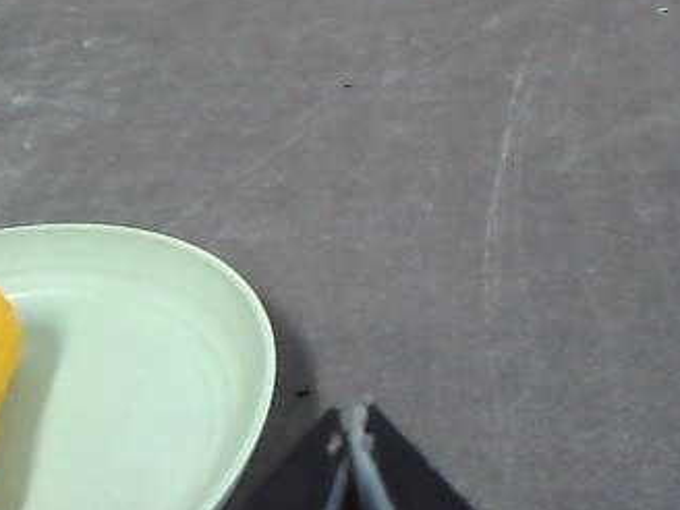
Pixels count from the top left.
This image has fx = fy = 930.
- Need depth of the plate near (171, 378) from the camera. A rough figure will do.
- about 13 inches
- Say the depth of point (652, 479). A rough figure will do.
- about 11 inches
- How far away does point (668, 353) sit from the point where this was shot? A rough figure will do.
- about 12 inches
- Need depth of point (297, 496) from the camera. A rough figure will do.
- about 4 inches
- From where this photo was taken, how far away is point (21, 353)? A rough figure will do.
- about 13 inches
